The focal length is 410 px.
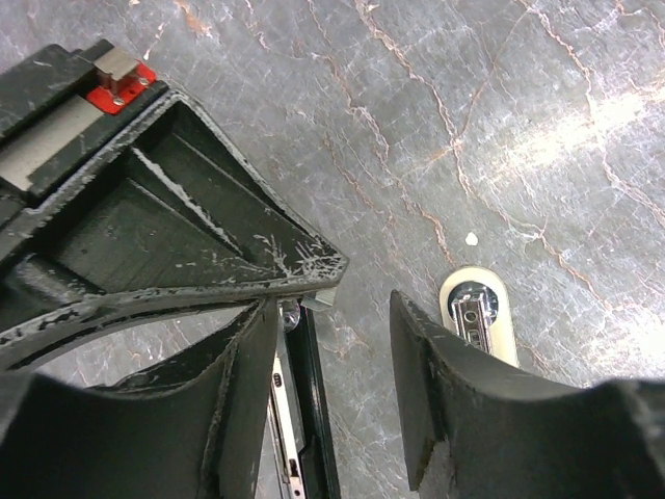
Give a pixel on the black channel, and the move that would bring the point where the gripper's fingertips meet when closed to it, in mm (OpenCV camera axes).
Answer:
[306,414], offset (-18, 84, 106)

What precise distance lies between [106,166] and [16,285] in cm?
3.5

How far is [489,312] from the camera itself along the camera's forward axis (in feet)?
0.723

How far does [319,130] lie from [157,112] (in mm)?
164

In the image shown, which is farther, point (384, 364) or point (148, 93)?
point (384, 364)

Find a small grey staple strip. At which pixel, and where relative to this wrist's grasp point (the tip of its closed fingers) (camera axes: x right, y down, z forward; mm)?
[320,298], offset (-4, -2, 1)

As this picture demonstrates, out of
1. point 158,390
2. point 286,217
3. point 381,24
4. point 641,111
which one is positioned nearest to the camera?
point 158,390

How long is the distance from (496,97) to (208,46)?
0.687 feet

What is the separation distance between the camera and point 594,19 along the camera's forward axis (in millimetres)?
210

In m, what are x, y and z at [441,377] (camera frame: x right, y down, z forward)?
(0.019, 0.024, 0.076)

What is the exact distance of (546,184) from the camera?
0.721 feet

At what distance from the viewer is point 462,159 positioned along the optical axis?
9.27 inches

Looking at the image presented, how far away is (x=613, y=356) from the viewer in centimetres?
21.0

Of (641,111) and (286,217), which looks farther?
(641,111)

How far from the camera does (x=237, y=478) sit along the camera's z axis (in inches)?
3.46

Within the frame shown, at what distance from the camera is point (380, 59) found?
252 millimetres

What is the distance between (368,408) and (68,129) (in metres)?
0.223

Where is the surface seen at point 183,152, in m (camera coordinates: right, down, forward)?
(-0.049, -0.031, 0.127)

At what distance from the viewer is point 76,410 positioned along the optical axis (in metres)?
0.039
